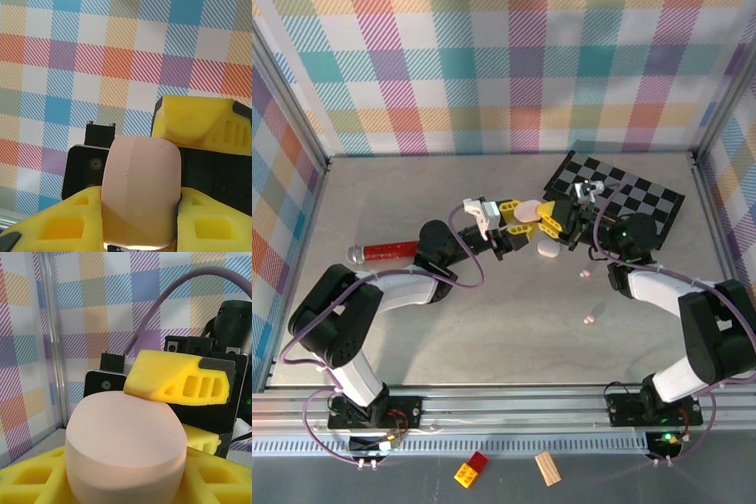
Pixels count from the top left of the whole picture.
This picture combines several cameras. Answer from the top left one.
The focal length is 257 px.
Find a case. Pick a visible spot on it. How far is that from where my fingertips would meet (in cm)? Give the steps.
Where the fingertips would meet: pixel (139, 203), depth: about 9.3 cm
Case: pixel (141, 177), depth: about 8.5 cm
Ahead = object depth - fingertip depth = 8.5 - 9.3 = -0.8 cm
Right of the fingertips: about 0.1 cm
Down from the fingertips: about -1.2 cm
Straight-line distance = sqrt(ahead^2 + right^2 + down^2) = sqrt((-0.8)^2 + 0.1^2 + (-1.2)^2) = 1.4 cm
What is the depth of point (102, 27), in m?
0.752
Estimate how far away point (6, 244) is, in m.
0.061
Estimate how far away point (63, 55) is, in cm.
78.7
